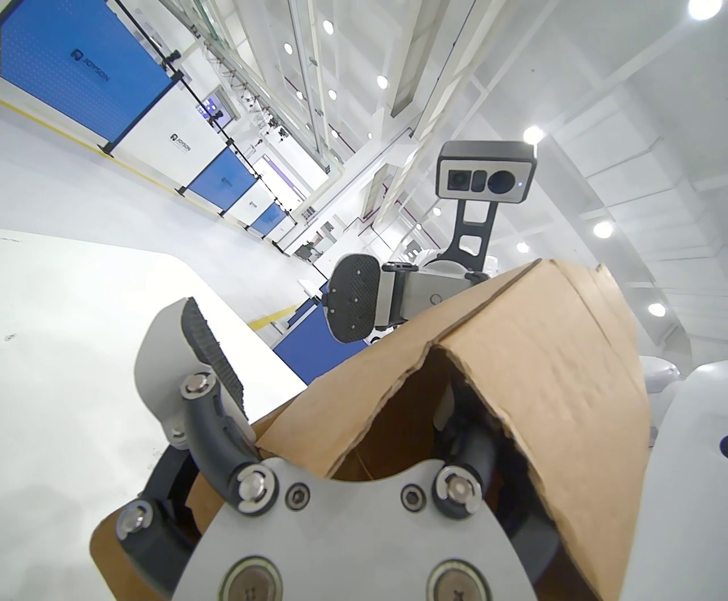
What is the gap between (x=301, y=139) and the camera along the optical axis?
6.092 metres

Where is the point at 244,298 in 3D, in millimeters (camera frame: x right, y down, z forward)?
(-1197, -99, 2959)

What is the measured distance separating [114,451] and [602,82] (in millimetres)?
4248

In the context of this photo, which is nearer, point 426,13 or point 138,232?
point 138,232

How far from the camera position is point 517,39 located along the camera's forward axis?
2727 mm

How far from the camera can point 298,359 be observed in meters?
1.216

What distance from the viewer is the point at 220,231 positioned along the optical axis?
4122mm

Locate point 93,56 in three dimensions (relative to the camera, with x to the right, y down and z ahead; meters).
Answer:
(-2.020, -1.940, 1.825)

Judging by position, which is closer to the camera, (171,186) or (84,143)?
(84,143)

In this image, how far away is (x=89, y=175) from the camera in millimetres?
2026

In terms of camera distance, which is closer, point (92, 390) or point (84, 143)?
point (92, 390)

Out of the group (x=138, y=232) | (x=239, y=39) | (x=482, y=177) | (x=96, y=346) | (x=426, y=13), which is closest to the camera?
(x=482, y=177)

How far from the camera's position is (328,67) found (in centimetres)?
495.9

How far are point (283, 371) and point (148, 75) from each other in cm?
333.4

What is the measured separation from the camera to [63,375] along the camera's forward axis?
0.224 metres

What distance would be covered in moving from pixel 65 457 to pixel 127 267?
32.9 cm

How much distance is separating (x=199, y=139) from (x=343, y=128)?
4012 millimetres

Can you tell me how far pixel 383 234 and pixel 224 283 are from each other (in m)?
4.495

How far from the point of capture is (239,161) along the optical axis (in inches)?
164.08

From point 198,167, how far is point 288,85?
3830 mm

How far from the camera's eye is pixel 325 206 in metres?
5.862

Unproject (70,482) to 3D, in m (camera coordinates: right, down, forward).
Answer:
(-0.202, 0.124, 0.173)

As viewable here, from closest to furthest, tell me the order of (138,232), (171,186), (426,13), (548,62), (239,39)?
1. (138,232)
2. (548,62)
3. (426,13)
4. (171,186)
5. (239,39)
